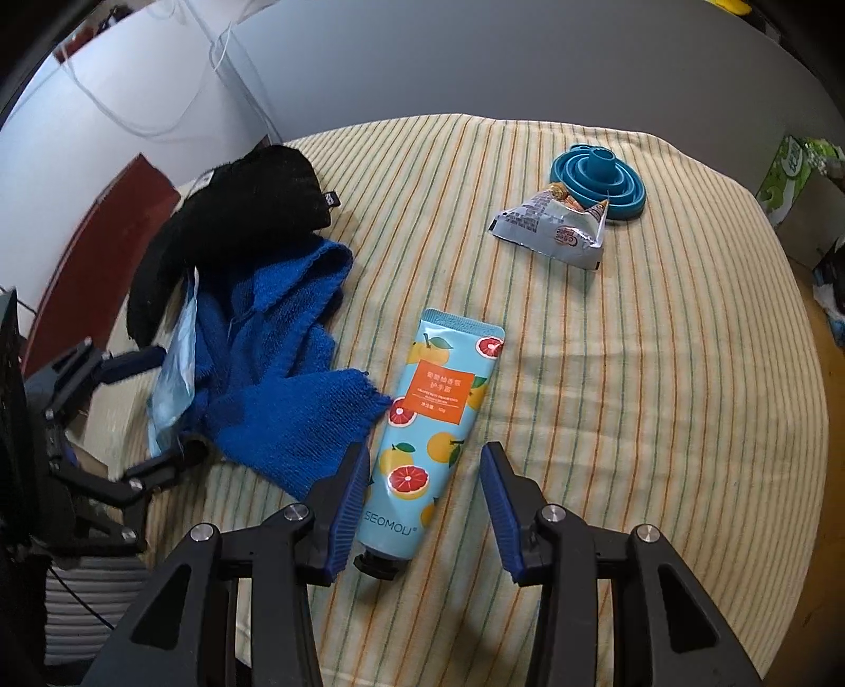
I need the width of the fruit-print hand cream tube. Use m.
approx. 0.030 m
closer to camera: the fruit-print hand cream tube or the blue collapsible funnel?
the fruit-print hand cream tube
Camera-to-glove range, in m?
approx. 0.148 m
